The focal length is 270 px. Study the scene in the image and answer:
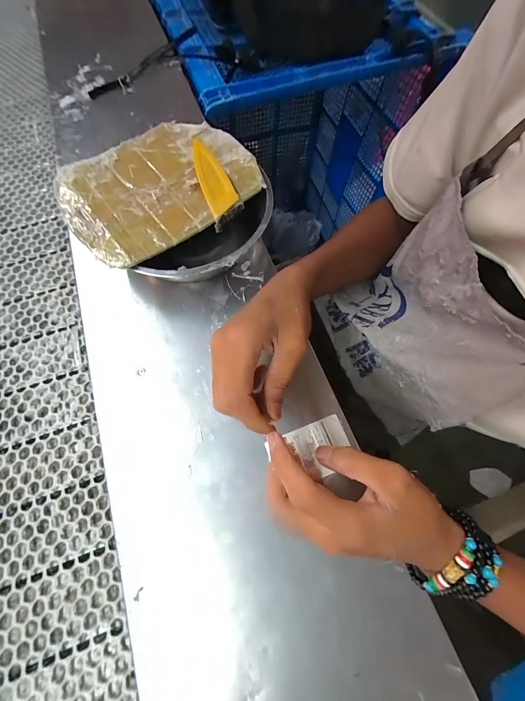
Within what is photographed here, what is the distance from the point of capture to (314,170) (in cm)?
121.9

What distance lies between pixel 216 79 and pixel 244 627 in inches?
32.17

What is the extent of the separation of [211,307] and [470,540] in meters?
0.314

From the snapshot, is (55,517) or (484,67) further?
(55,517)

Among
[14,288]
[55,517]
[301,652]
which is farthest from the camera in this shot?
[14,288]

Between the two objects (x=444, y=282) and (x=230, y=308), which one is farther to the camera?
(x=230, y=308)

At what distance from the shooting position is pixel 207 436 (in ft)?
0.900

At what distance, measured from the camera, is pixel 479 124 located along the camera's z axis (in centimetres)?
21.2

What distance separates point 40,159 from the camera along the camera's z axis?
0.467 meters

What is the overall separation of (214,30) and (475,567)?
918mm

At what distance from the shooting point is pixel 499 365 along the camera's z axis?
184 millimetres

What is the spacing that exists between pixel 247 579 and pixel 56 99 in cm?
75.4

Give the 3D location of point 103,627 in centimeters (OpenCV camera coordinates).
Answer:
(-14.5, 25.3, 24.3)

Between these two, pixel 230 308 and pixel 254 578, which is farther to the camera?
pixel 230 308

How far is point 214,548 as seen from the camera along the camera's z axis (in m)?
0.238

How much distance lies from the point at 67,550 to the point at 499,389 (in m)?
0.402

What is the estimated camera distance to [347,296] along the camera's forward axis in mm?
350

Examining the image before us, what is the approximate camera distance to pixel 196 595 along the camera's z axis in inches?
8.86

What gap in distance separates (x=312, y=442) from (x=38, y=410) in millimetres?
316

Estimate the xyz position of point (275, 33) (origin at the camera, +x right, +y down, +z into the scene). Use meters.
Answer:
(0.030, -0.706, 0.612)

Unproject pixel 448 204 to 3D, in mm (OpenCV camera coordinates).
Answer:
(148, -115, 215)

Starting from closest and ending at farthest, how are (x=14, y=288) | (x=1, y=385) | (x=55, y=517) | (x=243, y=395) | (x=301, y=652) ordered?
1. (x=243, y=395)
2. (x=301, y=652)
3. (x=55, y=517)
4. (x=1, y=385)
5. (x=14, y=288)

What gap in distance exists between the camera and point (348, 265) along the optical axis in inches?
12.36
